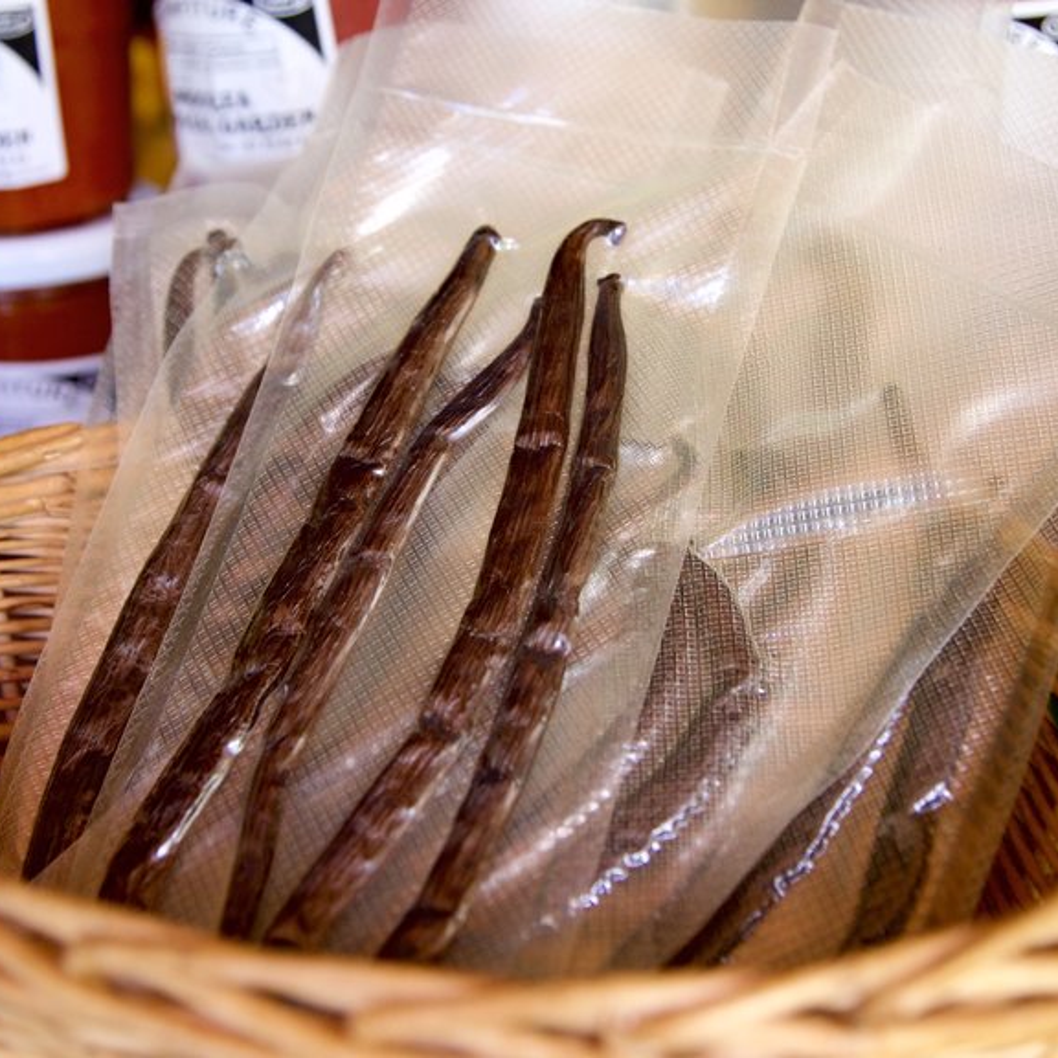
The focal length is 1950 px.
How wide does the hand have to open to take the vanilla bean at <476, 621>?
=> 1.1 cm
At what distance from the camera does the vanilla bean at <476, 621> appear?
=> That's 37.1 cm.
